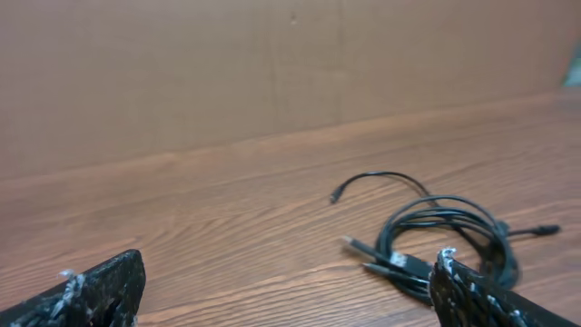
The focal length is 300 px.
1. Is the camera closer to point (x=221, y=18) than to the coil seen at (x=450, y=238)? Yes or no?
no
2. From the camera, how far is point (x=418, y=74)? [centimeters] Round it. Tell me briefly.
Approximately 68 centimetres.
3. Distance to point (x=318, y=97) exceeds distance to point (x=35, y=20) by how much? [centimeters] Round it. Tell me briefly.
Something like 18 centimetres.
